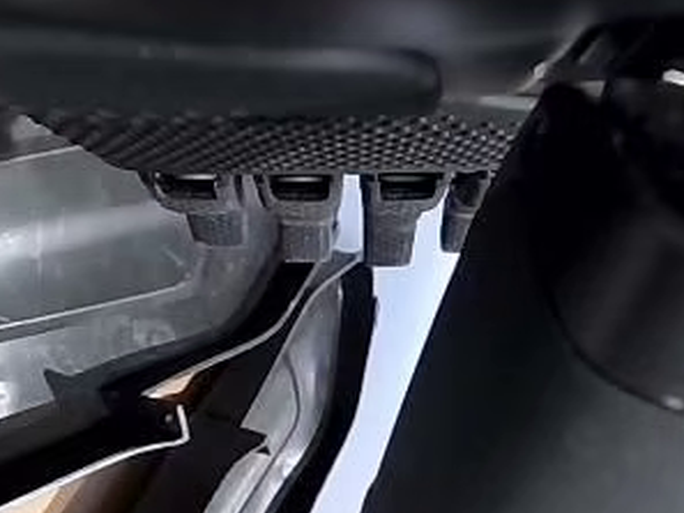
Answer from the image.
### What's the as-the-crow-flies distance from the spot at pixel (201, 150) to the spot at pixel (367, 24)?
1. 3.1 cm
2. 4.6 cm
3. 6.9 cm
2

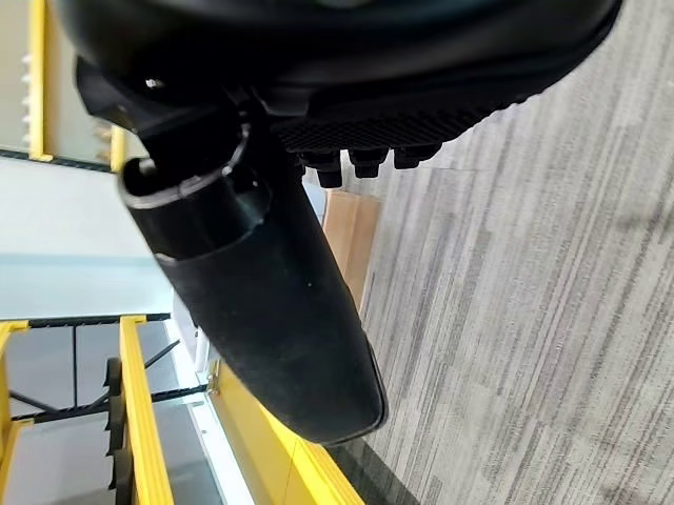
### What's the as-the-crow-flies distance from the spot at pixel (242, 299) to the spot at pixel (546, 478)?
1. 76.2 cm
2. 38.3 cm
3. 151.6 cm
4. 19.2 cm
1

